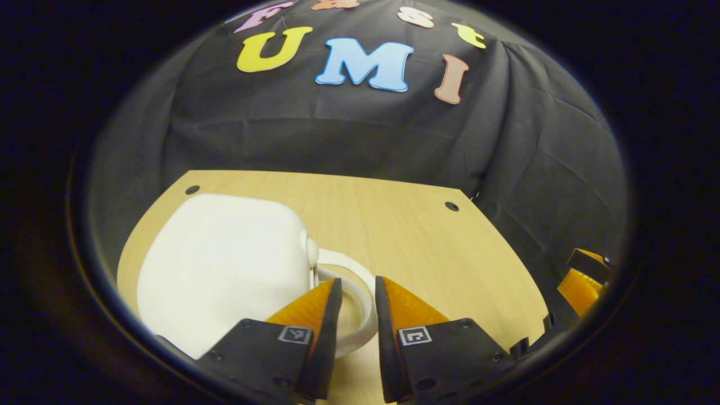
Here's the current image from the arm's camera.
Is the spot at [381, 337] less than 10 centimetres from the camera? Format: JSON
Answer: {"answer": true}
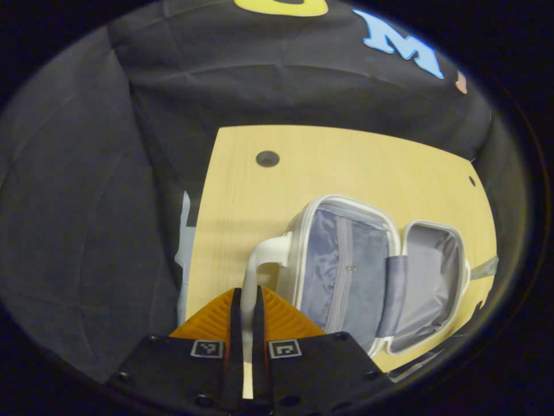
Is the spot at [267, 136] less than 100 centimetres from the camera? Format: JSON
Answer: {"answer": true}
